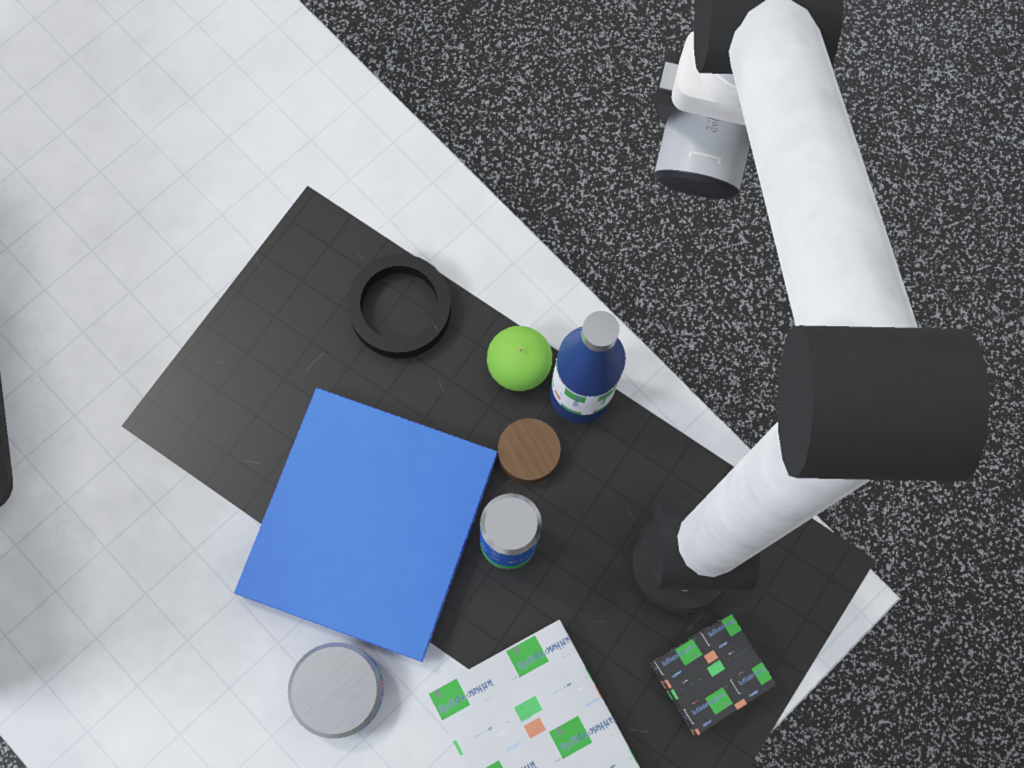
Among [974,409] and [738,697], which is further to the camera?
[738,697]

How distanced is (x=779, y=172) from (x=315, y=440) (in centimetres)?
65.2

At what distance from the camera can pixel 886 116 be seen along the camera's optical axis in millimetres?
2259

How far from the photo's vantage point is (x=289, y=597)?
1.20 m

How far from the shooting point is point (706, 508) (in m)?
0.93

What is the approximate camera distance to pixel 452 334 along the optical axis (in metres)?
1.29

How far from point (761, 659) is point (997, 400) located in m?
1.10

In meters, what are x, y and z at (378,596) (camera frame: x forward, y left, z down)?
(1.205, 0.123, 0.196)

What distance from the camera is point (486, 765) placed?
1.18 metres

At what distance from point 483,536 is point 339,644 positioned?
0.19 meters

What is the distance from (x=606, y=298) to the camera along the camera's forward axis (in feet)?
7.12

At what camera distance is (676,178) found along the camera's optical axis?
110.1cm

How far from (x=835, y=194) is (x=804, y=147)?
4.0 centimetres

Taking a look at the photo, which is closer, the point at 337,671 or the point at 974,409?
the point at 974,409

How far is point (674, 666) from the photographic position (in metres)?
1.19

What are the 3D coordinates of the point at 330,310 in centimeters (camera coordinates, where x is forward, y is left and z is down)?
(129.7, 18.1, -7.3)

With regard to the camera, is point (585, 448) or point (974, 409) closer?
point (974, 409)
